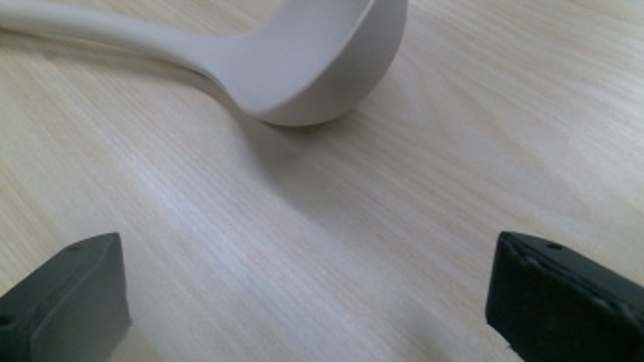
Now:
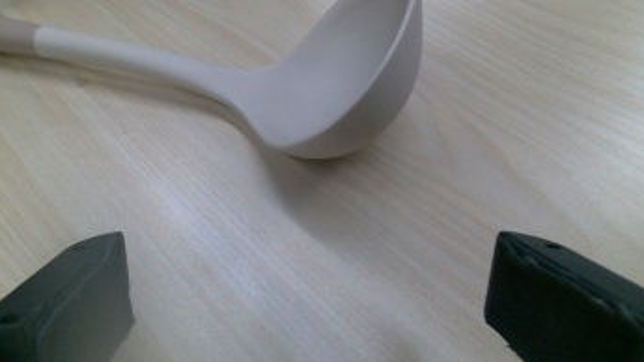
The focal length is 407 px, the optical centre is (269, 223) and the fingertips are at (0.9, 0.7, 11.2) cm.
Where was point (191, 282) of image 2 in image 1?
[167, 260]
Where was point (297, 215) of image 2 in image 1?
[279, 187]
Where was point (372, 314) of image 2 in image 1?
[360, 288]
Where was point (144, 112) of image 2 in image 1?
[116, 85]
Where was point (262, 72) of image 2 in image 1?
[239, 39]
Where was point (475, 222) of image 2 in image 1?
[467, 190]
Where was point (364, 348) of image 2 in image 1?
[353, 323]
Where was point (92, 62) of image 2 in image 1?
[60, 32]
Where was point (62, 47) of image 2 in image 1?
[27, 17]
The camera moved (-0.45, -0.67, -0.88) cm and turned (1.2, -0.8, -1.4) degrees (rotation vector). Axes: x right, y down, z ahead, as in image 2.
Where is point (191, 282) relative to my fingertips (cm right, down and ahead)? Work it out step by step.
Match in image 1: (167, 260)
Lens distortion: small
Without the rotation = (167, 260) rotated by (-1.2, 0.8, 1.4) degrees = (172, 266)
Disparity in x = 172 - 191 = -19 px
Pixels from centre = 172 - 269 = -97 px
Depth = (focal length * move right - pixels from centre * move ahead) / disparity = (407 * (-0.45) - (-97) * (-0.88)) / (-19) = (-183.15 - 85.36) / (-19) = -268.51 / (-19) = 14.1 cm
Right of the camera = (x - centre x) * depth / focal length = (191 - 269) * 14.1 / 407 = -2.7 cm
Down from the camera = (y - centre y) * depth / focal length = (282 - 223) * 14.1 / 407 = 2.0 cm
From the fingertips = (right, down, depth) - fingertips = (-2.7, 2.0, 14.1) - (0.9, 0.7, 11.2) = (-3.6, 1.3, 2.9) cm
Between the fingers? no
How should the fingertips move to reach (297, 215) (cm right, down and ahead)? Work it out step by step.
Match in image 1: (279, 187)
Lens distortion: small
Without the rotation = (279, 187) rotated by (-1.2, 0.8, 1.4) degrees = (285, 196)
Disparity in y = 196 - 215 = -19 px
Pixels from centre = 196 - 223 = -27 px
Depth = (focal length * move down - pixels from centre * move ahead) / disparity = (407 * (-0.67) - (-27) * (-0.88)) / (-19) = (-272.69 - 23.76) / (-19) = -296.45 / (-19) = 15.6 cm
Right of the camera = (x - centre x) * depth / focal length = (297 - 269) * 15.6 / 407 = 1.1 cm
Down from the camera = (y - centre y) * depth / focal length = (215 - 223) * 15.6 / 407 = -0.3 cm
From the fingertips = (right, down, depth) - fingertips = (1.1, -0.3, 15.6) - (0.9, 0.7, 11.2) = (0.2, -1.0, 4.4) cm
Between the fingers? no
